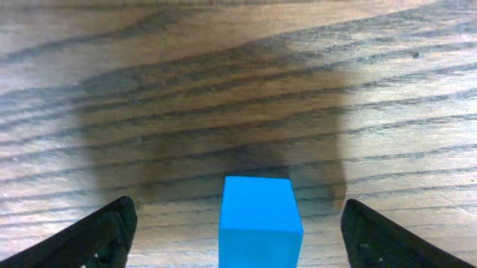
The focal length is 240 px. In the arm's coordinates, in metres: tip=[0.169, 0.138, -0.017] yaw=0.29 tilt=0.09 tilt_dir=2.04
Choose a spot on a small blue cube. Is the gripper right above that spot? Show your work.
Small blue cube: at (261, 229)
Where the gripper would land: (238, 211)
Gap right in the image ~ 0.007 m
Gap up in the image ~ 0.014 m, ignoring height (the point only appears below the landing spot because of the viewpoint)
Image right, in the arm's axes = (cos(yaw), sin(yaw)) = (cos(0.29), sin(0.29)) = (0.958, 0.286)
Image up, in the arm's axes = (-sin(yaw), cos(yaw)) = (-0.286, 0.958)
Move = gap right * image right + gap up * image up = 0.007 * (0.958, 0.286) + 0.014 * (-0.286, 0.958) = (0.003, 0.015) m
New position = tip + move = (0.169, 0.138) + (0.003, 0.015) = (0.172, 0.153) m
Distance to move = sqrt(0.003**2 + 0.015**2) = 0.015 m
Lined up (within 0.02 m)? 0.015 < 0.02, so yes
